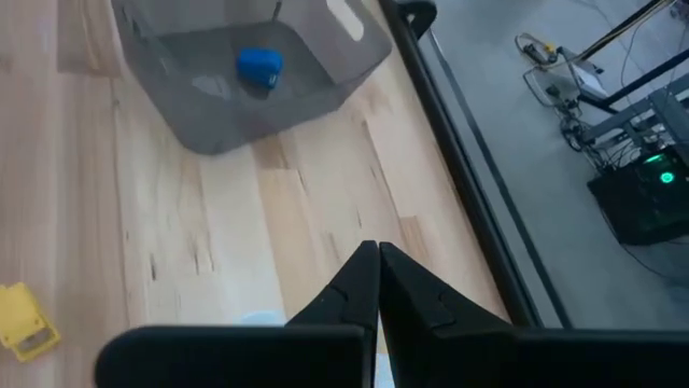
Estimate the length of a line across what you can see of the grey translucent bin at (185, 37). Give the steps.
Physical span: about 18.5 cm
Edges: (137, 77), (366, 77)
Span in the image = 366 - 137 = 229 px
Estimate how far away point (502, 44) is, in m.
2.828
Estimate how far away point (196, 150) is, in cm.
27.2
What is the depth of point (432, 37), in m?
2.378
